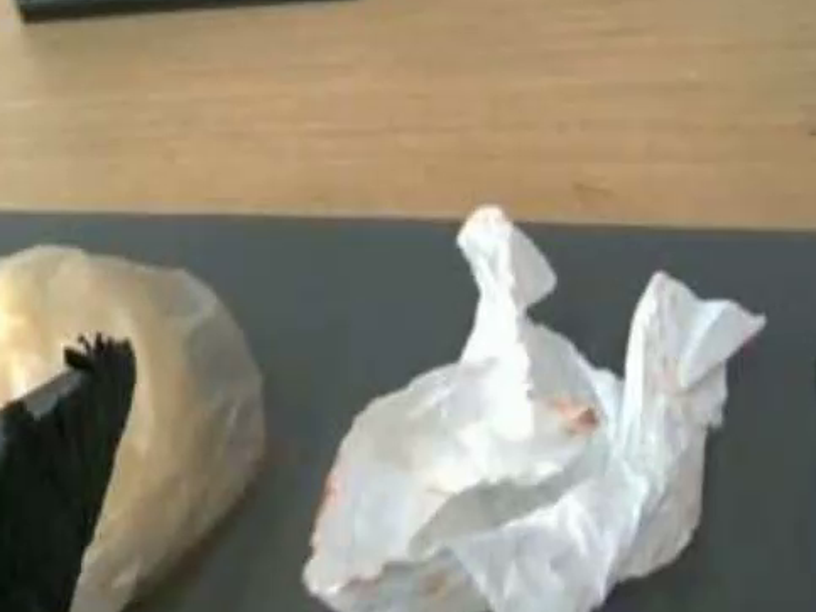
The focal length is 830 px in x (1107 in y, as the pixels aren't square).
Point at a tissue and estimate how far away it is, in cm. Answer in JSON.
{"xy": [526, 477], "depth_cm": 15.3}
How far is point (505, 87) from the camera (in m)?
0.336
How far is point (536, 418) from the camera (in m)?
0.160
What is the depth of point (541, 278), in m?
0.216
